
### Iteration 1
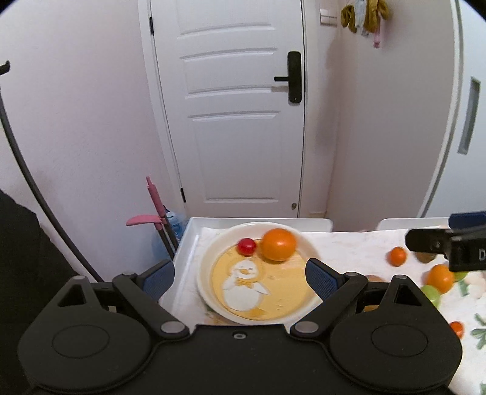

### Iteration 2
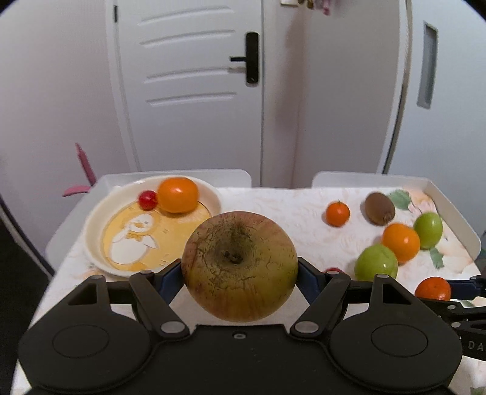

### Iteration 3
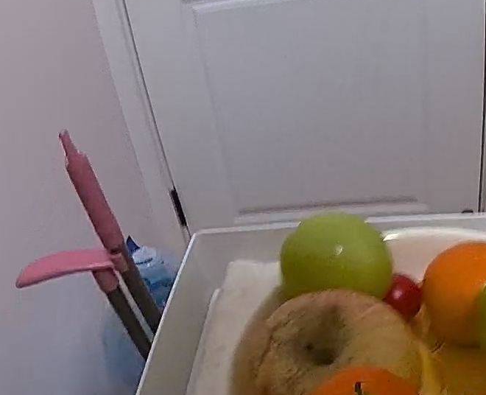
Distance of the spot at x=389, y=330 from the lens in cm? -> 20.4 cm
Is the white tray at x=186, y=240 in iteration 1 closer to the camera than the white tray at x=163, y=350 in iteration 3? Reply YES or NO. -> NO
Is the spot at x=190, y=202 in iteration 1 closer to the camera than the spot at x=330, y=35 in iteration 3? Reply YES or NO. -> NO
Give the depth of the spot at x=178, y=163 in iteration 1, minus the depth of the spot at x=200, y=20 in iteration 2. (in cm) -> 52.8 cm
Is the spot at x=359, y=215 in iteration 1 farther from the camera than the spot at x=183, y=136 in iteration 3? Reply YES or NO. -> NO
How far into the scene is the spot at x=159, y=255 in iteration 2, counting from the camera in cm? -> 26.1 cm
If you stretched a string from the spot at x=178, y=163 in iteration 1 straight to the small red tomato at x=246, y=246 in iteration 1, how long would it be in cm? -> 107.4 cm
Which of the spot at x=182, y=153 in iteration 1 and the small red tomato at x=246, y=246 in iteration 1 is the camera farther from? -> the spot at x=182, y=153 in iteration 1
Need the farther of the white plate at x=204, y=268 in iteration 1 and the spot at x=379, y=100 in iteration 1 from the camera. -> the spot at x=379, y=100 in iteration 1
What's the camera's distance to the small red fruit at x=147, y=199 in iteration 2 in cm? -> 31.7 cm
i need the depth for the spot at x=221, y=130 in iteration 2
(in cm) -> 116.4 cm
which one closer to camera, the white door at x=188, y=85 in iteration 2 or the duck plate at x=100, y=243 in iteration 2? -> the duck plate
